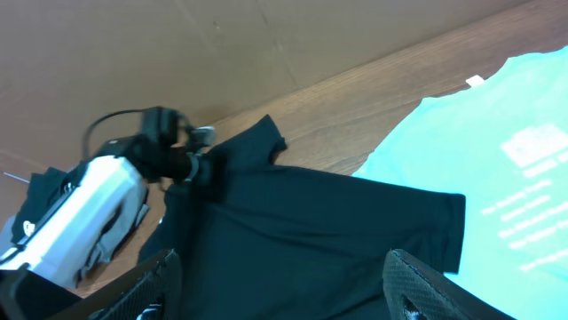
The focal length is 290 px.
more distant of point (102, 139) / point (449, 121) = point (102, 139)
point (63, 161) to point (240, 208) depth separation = 24.0 cm
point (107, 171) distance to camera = 40.4 cm
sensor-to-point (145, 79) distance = 67.4 cm
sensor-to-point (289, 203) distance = 59.1 cm
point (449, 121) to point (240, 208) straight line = 45.7 cm
